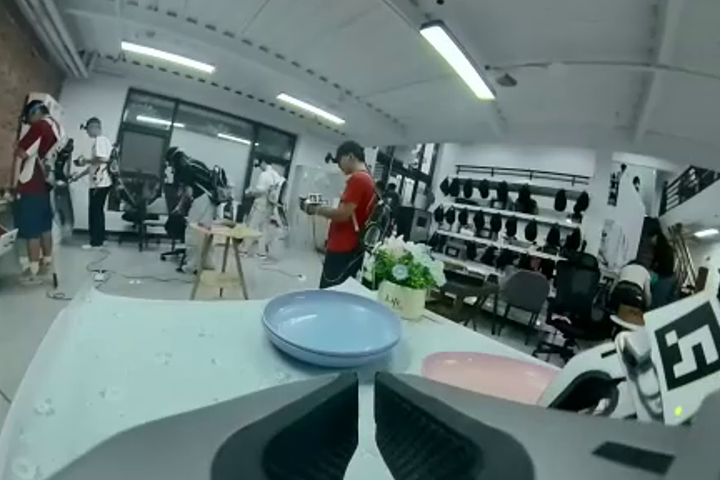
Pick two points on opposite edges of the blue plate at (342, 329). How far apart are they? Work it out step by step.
Actual size ~ 24.5 cm
Edge pixels: (267, 328), (400, 328)
Apparent size = 400 - 267 = 133 px
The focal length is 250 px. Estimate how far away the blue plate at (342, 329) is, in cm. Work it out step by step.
Depth = focal length * actual size / apparent size = 250 * 24.5 / 133 = 46.1 cm
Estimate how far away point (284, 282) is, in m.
3.188
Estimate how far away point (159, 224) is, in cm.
332.2
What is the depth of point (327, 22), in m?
2.076
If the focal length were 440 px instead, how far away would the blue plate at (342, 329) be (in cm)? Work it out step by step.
Depth = focal length * actual size / apparent size = 440 * 24.5 / 133 = 81.1 cm
